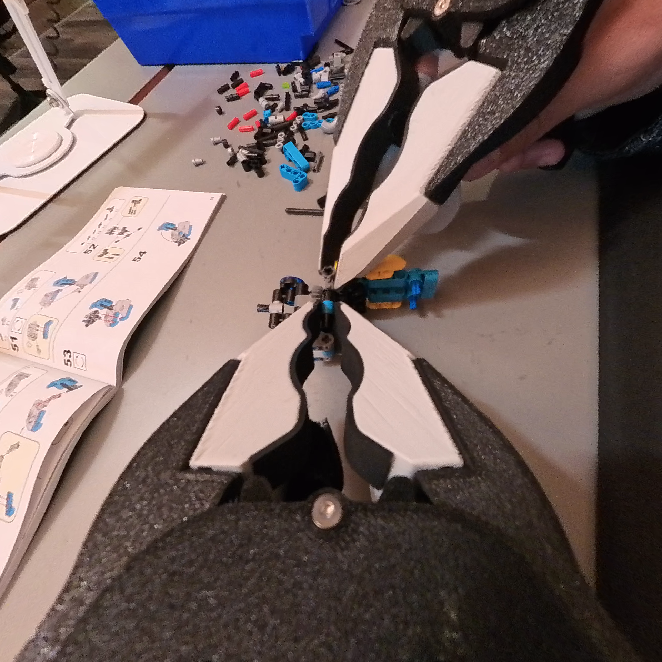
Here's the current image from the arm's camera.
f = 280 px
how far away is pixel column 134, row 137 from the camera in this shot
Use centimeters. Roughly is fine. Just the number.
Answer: 32
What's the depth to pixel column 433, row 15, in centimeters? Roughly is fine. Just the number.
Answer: 10
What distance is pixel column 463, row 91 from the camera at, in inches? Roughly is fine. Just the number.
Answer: 4
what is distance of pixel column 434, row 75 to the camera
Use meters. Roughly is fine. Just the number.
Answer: 0.13
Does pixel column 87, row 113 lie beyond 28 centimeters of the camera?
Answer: yes
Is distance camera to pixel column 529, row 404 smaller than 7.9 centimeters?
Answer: no
